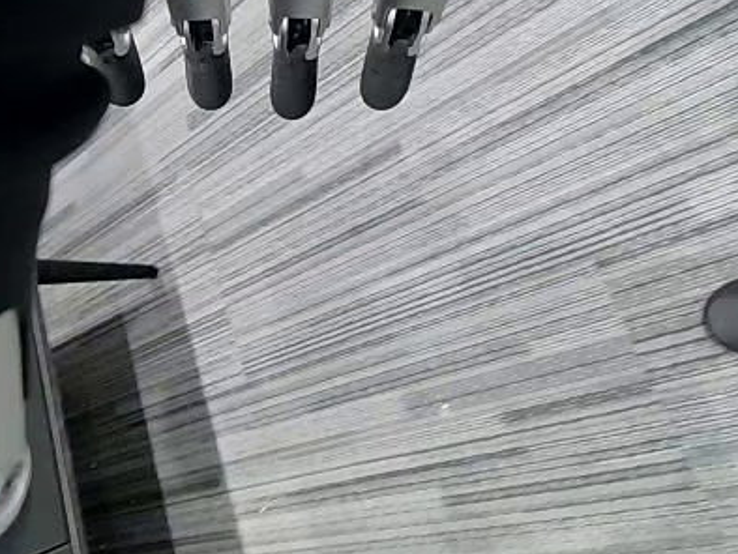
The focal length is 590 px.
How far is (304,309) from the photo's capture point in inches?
29.44

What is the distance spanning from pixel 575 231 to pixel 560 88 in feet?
0.455

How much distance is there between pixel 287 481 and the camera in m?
0.759

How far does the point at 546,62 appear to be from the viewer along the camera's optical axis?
2.019 ft

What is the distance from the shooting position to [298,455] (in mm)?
751

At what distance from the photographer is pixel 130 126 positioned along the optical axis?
913 mm

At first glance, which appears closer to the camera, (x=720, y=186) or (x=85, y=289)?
(x=720, y=186)

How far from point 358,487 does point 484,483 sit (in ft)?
0.485

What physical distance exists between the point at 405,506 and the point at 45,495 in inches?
15.41

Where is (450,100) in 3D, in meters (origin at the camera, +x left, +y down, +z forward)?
(-0.086, -0.193, 0.660)

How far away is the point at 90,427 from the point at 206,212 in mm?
448

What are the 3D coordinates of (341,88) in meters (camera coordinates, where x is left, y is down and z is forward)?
(0.033, -0.233, 0.723)

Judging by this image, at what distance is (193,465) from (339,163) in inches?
18.96

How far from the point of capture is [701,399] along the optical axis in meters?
0.562

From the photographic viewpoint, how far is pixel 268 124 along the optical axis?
776 mm

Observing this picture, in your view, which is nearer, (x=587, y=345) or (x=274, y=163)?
(x=587, y=345)

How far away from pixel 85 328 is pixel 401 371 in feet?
1.975

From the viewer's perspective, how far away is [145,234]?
35.14 inches

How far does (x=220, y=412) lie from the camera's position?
815 millimetres

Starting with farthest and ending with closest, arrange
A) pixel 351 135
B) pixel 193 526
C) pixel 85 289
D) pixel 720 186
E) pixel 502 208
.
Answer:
pixel 85 289 > pixel 193 526 > pixel 351 135 > pixel 502 208 > pixel 720 186

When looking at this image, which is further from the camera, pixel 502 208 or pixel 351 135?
pixel 351 135

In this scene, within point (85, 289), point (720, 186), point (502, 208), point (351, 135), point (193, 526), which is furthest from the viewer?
point (85, 289)

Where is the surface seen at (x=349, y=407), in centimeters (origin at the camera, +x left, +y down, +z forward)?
(2.6, 15.4, 71.9)
